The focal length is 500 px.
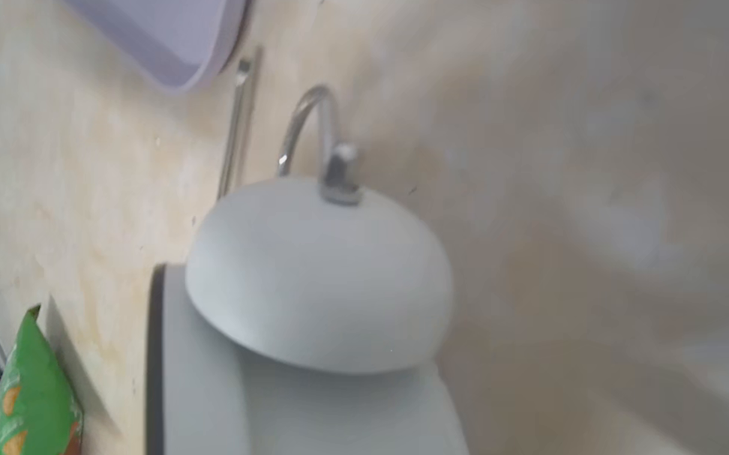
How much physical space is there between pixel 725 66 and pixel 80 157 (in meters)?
0.317

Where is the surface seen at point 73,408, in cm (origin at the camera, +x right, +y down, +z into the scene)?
(-20.6, 12.0, 32.6)

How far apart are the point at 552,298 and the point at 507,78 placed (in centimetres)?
5.0

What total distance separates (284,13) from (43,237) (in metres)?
0.304

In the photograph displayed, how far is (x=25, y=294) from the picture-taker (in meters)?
0.407

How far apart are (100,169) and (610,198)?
272 millimetres

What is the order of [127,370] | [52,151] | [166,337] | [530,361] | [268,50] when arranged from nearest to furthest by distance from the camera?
[166,337] → [530,361] → [268,50] → [127,370] → [52,151]

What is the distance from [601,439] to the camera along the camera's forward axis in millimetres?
123

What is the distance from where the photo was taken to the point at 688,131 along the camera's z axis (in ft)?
0.352

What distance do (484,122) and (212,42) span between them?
104 millimetres

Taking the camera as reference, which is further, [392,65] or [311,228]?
[392,65]

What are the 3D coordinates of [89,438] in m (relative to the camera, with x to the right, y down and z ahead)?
(-0.201, 0.144, 0.337)

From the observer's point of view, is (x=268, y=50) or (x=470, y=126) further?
(x=268, y=50)

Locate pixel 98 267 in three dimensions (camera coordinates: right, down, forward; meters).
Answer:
(-0.172, 0.024, 0.301)

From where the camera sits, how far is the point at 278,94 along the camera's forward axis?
0.179 meters

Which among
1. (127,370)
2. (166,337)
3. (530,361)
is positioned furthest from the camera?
(127,370)

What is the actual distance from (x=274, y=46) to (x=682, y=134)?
0.406 ft

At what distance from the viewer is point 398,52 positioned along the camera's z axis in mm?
146

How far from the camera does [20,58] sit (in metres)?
0.353

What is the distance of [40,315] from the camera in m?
0.388

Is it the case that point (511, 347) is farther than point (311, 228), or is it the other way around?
point (511, 347)

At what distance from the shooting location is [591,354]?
0.122 metres

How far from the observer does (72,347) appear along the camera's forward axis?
0.344m
